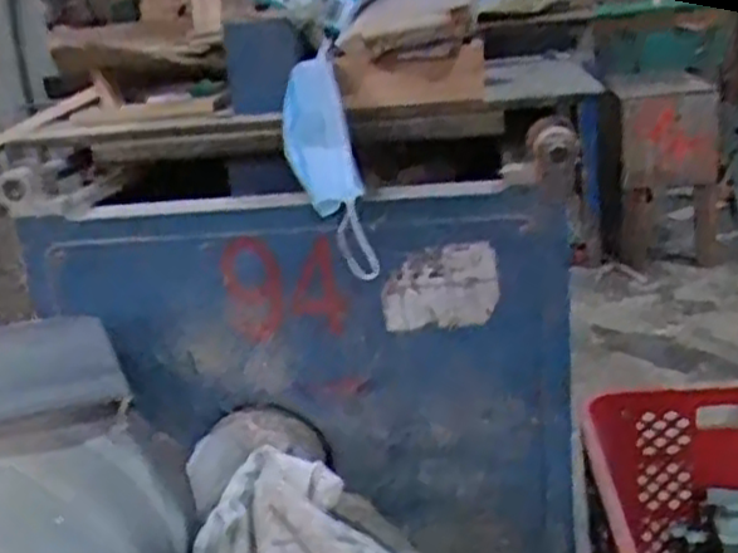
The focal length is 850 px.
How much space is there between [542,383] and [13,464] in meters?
0.459

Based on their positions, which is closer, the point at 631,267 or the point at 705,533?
the point at 705,533

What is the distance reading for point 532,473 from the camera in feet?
2.639

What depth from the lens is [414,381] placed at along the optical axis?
78.8cm

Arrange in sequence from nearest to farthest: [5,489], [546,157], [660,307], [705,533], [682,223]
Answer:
[5,489], [546,157], [705,533], [660,307], [682,223]

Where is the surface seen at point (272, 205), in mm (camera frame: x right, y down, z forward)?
(-87, -64, 757)

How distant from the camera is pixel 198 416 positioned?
823mm

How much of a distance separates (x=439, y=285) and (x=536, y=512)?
24.5 cm

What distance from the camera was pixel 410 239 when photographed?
741mm

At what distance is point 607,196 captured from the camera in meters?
2.398

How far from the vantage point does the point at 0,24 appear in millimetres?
1196

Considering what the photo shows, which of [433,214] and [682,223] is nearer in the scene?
[433,214]

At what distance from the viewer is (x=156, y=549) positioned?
712 millimetres

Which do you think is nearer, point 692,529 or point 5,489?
point 5,489

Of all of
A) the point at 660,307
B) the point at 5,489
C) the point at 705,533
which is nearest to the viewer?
the point at 5,489

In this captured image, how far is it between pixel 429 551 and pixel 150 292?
1.232ft

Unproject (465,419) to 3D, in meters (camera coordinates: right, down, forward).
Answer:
(0.091, 0.134, 0.800)

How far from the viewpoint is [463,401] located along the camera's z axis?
79.4 centimetres

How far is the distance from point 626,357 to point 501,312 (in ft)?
4.349

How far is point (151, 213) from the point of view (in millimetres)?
782

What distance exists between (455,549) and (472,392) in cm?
17.1

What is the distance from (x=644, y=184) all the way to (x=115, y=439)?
7.106ft

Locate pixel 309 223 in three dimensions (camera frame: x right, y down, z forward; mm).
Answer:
(-52, -47, 742)
